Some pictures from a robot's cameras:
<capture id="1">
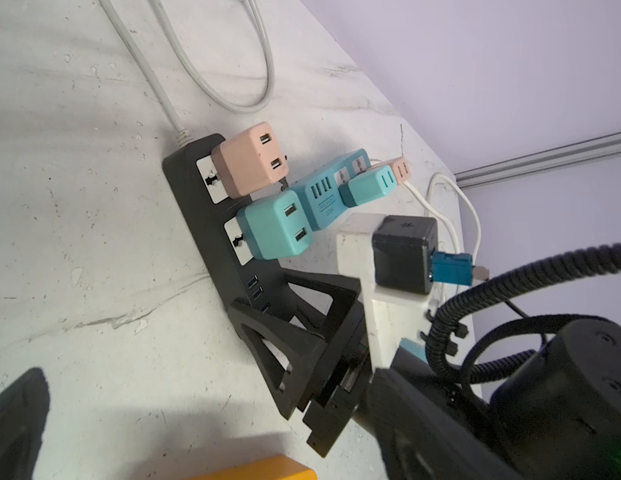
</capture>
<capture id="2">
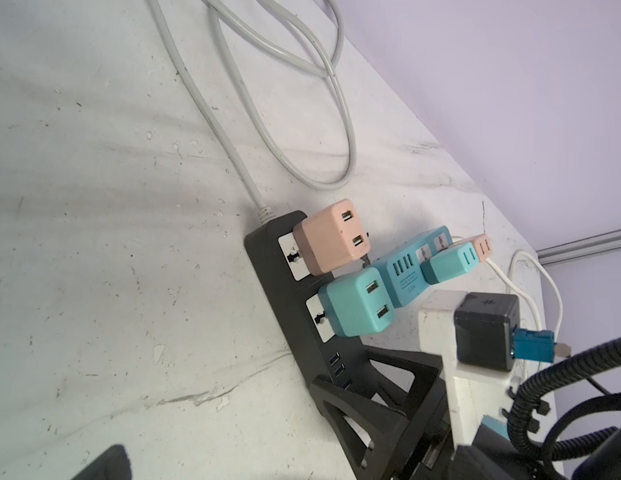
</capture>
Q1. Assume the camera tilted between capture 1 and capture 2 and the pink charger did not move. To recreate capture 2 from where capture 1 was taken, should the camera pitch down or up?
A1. up

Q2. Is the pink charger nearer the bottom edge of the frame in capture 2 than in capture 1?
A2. yes

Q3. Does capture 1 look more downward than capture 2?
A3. yes

